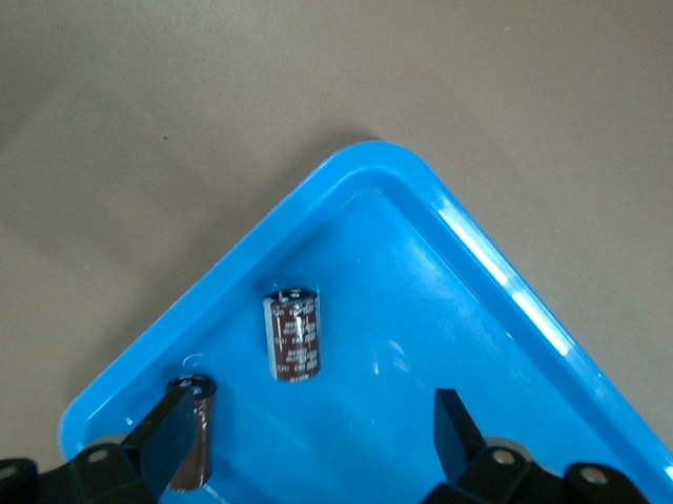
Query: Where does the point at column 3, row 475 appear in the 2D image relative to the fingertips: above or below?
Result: The point at column 3, row 475 appears below the fingertips in the 2D image.
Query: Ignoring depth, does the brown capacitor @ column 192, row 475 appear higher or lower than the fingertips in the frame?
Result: The brown capacitor @ column 192, row 475 is lower in the frame.
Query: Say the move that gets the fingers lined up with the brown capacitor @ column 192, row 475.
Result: Just 7.6 cm to the left and 7.2 cm down.
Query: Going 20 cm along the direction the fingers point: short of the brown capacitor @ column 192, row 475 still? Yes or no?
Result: No
